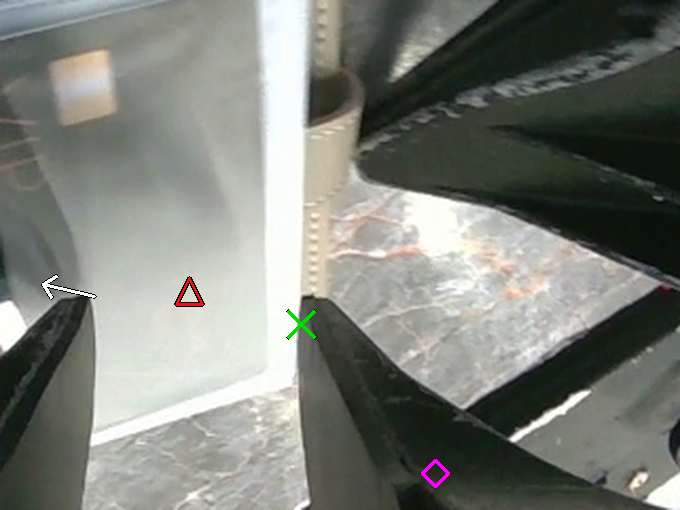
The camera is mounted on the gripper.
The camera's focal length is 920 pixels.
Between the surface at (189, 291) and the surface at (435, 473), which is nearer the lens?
surface at (435, 473)
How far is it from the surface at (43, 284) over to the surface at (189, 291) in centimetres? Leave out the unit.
2.8
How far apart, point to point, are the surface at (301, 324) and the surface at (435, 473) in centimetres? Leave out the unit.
5.7
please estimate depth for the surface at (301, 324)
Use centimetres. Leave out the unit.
13.8
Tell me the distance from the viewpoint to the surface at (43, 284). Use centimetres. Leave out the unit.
14.8
